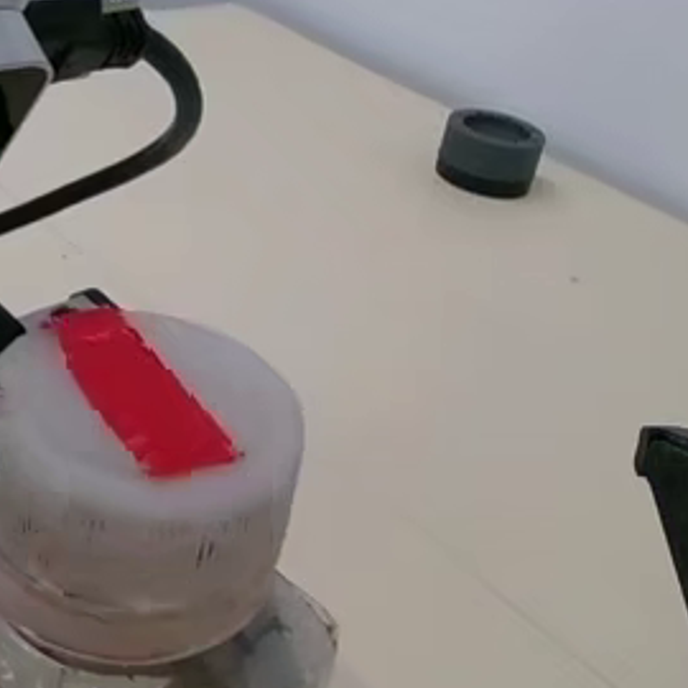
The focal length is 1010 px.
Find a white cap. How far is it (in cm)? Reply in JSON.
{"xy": [121, 561], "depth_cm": 11.9}
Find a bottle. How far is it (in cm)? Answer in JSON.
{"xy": [138, 638], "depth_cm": 12.7}
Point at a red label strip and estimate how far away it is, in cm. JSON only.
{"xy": [172, 434], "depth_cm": 12.6}
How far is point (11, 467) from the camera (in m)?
0.12
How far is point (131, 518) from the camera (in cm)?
11.6
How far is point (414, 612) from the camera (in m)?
0.33
